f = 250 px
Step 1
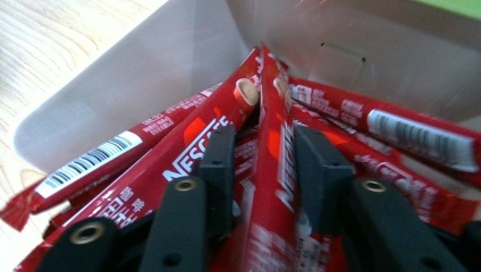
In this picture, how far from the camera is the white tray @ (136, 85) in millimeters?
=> approx. 104 mm
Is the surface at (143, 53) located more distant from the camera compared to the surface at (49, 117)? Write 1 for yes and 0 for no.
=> 1
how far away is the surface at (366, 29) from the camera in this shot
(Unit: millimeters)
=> approx. 117 mm
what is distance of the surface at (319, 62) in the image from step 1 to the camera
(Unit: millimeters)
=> approx. 147 mm
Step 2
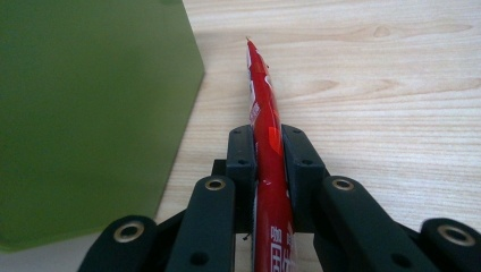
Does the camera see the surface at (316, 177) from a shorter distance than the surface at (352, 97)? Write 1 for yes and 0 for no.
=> 1
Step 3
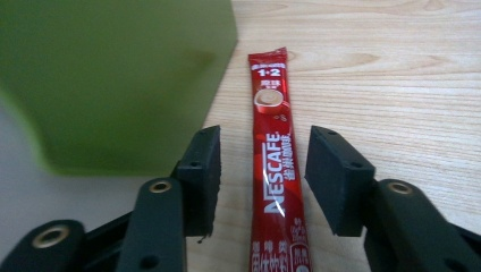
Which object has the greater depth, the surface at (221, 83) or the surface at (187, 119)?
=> the surface at (221, 83)
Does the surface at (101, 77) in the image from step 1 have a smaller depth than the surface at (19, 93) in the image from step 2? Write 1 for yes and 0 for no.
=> 0
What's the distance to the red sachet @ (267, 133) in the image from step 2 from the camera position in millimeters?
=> approx. 95 mm
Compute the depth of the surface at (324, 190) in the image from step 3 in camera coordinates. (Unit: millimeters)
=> approx. 82 mm
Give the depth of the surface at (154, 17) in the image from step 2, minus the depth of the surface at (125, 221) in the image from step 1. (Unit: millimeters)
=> 55 mm
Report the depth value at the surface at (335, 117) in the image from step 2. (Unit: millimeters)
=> approx. 149 mm
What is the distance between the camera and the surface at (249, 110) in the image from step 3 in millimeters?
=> approx. 149 mm
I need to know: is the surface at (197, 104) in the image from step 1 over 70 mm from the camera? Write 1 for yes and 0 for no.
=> 1
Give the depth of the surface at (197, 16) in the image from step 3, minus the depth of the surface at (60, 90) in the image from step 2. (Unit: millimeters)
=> 51 mm
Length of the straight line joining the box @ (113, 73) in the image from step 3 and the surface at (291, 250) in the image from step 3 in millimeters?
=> approx. 88 mm
